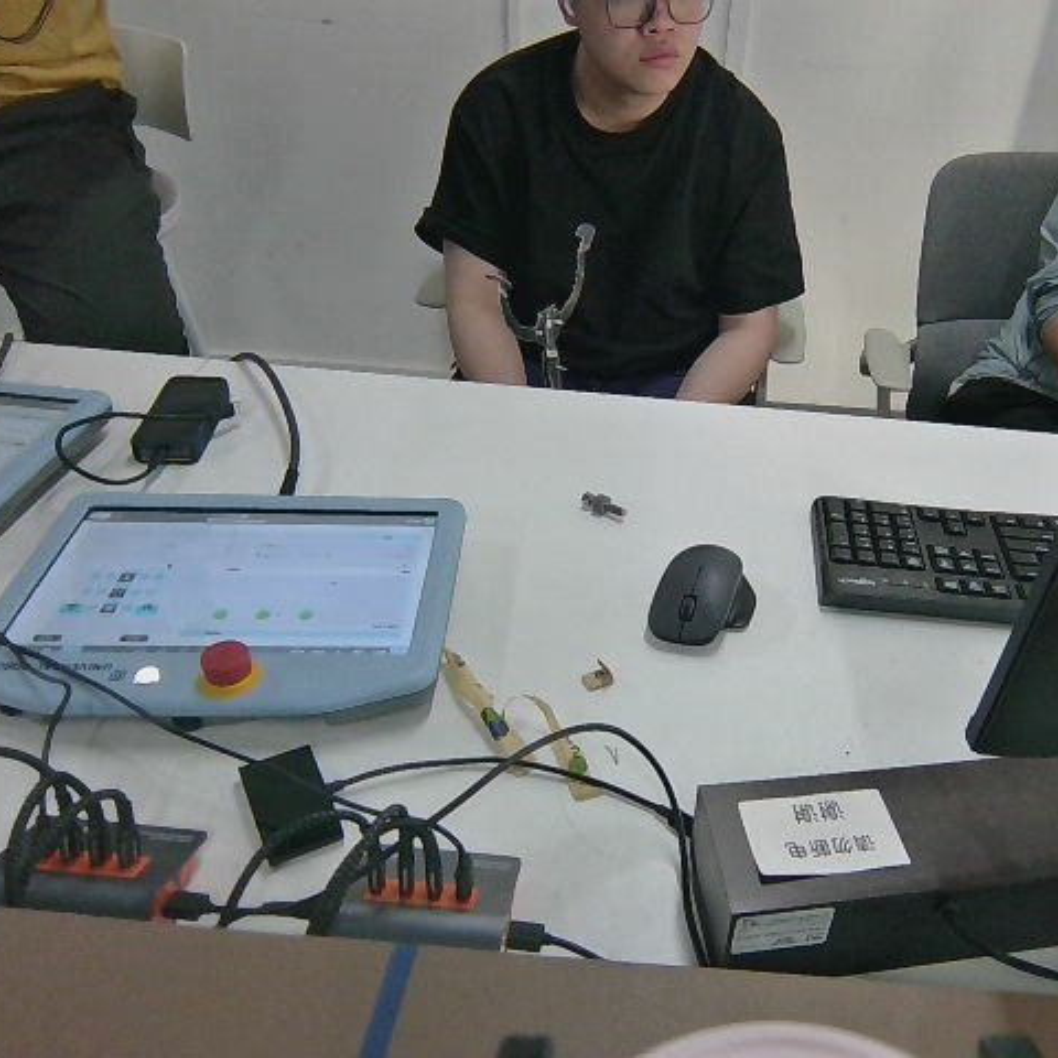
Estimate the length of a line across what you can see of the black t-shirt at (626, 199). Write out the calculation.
Actual size ≈ 45.2 cm
Edge pixels: (482, 73), (752, 309)
Size in the image = √((752 − 482)² + (309 − 73)²) = 359 px
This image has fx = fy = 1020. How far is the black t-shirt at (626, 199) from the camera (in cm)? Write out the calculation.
Depth = focal length × actual size ÷ size in the image = 1020 × 45.2 ÷ 359 = 128.4 cm
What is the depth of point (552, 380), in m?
1.411
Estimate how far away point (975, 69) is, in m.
1.997
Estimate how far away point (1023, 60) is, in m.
1.986
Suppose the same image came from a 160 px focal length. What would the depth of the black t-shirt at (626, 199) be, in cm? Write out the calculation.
Depth = focal length × actual size ÷ size in the image = 160 × 45.2 ÷ 359 = 20.1 cm
